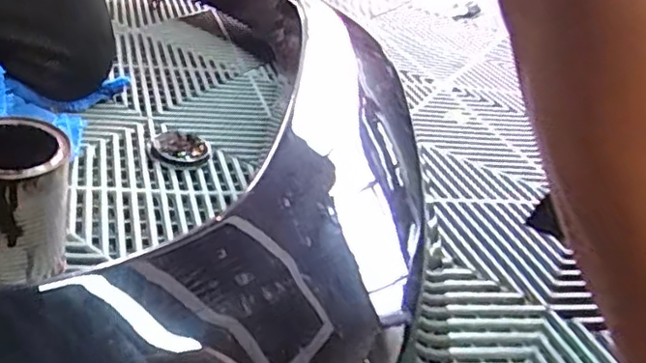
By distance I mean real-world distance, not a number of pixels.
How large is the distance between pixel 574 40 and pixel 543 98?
0.080 feet

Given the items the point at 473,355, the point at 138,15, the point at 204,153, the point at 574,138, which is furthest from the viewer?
the point at 138,15

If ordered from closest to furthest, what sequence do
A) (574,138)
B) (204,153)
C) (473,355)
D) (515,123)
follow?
(574,138) < (473,355) < (204,153) < (515,123)

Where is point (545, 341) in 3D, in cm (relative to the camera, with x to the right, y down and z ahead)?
(15.0, 11.1, 50.5)

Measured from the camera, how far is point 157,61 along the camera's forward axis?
78.2cm

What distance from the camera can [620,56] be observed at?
0.20 m

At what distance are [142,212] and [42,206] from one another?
0.472 feet

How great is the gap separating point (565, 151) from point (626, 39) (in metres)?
0.04

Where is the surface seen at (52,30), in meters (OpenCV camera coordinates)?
(-0.250, -0.140, 0.526)

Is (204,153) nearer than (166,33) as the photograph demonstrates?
Yes

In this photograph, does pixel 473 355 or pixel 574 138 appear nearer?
pixel 574 138

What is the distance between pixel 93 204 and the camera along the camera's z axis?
1.624ft

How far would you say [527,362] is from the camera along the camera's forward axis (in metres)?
0.48

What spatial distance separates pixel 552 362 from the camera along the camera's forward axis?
0.49 m

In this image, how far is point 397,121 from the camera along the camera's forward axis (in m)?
0.60

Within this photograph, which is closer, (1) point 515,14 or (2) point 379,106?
(1) point 515,14

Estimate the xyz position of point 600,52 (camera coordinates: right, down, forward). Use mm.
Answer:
(79, -39, 203)

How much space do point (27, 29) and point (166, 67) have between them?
0.27 metres

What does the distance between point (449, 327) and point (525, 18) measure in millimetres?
299

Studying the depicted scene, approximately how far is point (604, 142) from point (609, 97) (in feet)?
0.05

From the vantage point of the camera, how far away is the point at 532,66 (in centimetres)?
22.8

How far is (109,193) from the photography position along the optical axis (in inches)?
20.07

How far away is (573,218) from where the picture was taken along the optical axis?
0.23 meters
